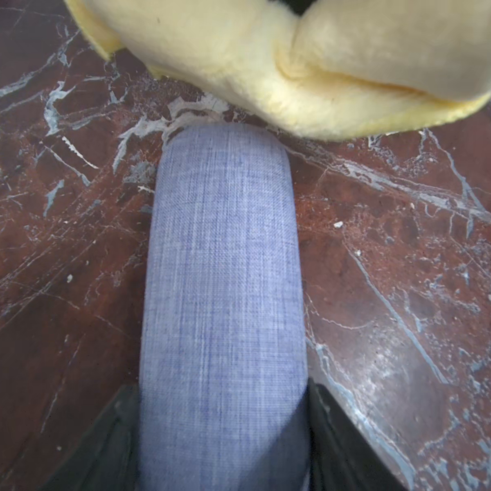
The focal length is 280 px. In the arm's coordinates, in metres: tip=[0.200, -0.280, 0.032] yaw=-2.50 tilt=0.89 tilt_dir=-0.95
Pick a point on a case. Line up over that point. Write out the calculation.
Case: pixel (223, 276)
Spot straight below the gripper: (224, 400)
Offset right in the picture: about 0.000 m
Offset up in the picture: about 0.036 m
Picture right, in the arm's axes = (cos(yaw), sin(yaw)) = (cos(-2.50), sin(-2.50)) = (-0.801, -0.598)
Picture up, in the arm's axes = (-sin(yaw), cos(yaw)) = (0.598, -0.801)
Move = offset right * picture right + offset up * picture up = 0.000 * (-0.801, -0.598) + 0.036 * (0.598, -0.801) = (0.022, -0.029) m
New position = tip + move = (0.200, -0.280) + (0.022, -0.029) = (0.222, -0.309) m
Length of the move = sqrt(0.022^2 + (-0.029)^2) = 0.036 m
Lined up already (within 0.02 m)? 0.036 >= 0.02, so no
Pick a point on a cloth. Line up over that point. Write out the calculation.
Cloth: pixel (321, 55)
Spot straight below the gripper: (224, 400)
Offset right in the picture: about 0.028 m
Offset up in the picture: about 0.089 m
Picture right, in the arm's axes = (cos(yaw), sin(yaw)) = (cos(-2.50), sin(-2.50)) = (-0.801, -0.598)
Picture up, in the arm's axes = (-sin(yaw), cos(yaw)) = (0.598, -0.801)
Move = offset right * picture right + offset up * picture up = 0.028 * (-0.801, -0.598) + 0.089 * (0.598, -0.801) = (0.031, -0.088) m
New position = tip + move = (0.200, -0.280) + (0.031, -0.088) = (0.231, -0.368) m
Length of the move = sqrt(0.031^2 + (-0.088)^2) = 0.093 m
Lined up already (within 0.02 m)? 0.093 >= 0.02, so no
